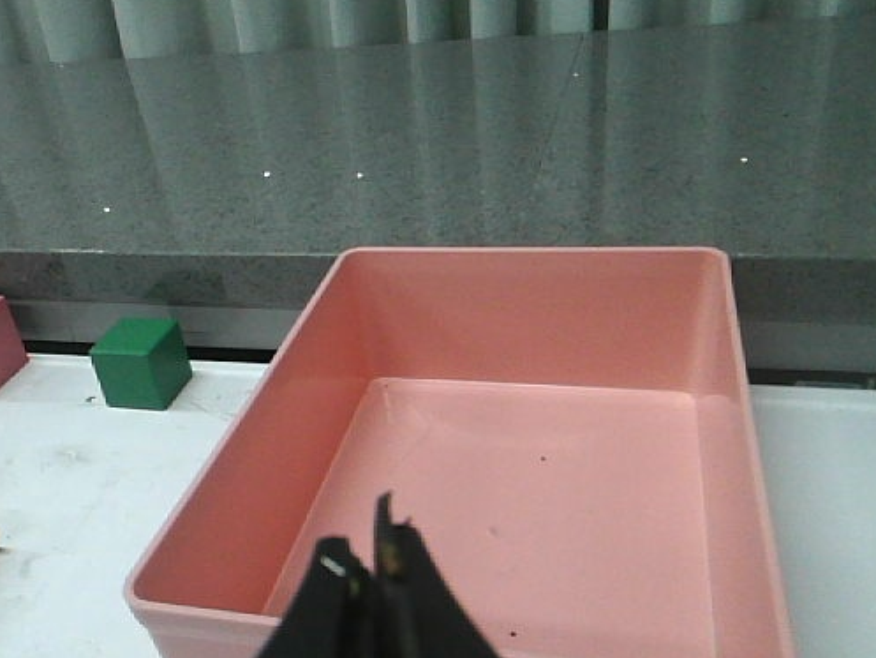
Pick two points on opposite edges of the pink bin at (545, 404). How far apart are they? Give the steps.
Physical size ≈ 24.2 cm
Edges: (164, 526), (769, 526)
Size in the image = 769 - 164 = 605 px
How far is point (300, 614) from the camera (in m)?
0.09
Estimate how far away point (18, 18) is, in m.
1.31
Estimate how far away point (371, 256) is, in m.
0.57
